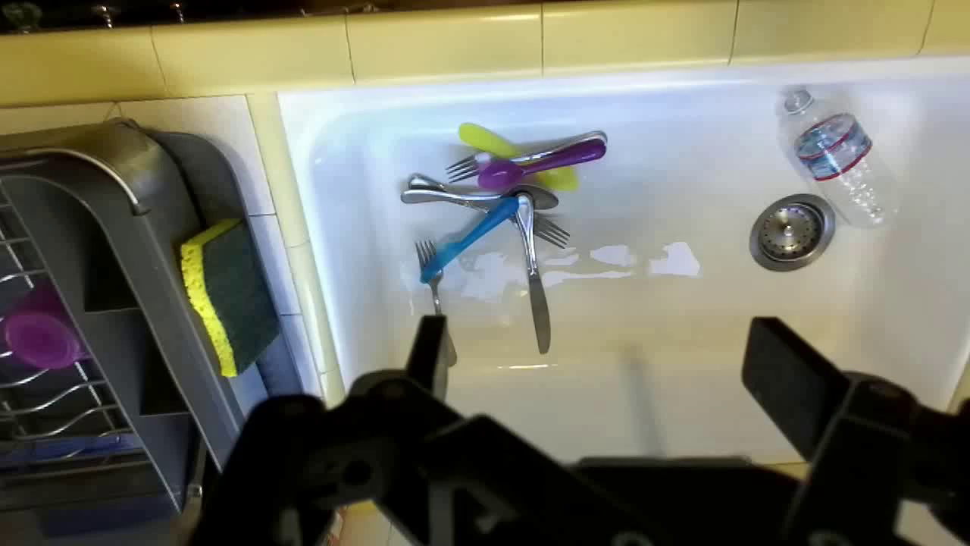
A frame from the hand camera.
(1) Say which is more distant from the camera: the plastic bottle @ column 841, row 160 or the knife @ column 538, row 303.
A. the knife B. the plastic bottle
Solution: A
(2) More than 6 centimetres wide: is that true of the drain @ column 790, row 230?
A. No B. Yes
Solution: B
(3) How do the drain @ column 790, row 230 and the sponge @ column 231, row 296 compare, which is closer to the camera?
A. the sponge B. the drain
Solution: A
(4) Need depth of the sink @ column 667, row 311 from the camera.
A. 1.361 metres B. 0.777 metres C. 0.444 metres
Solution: B
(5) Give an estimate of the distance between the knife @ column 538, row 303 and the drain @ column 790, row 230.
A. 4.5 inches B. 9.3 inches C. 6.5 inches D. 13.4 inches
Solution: D
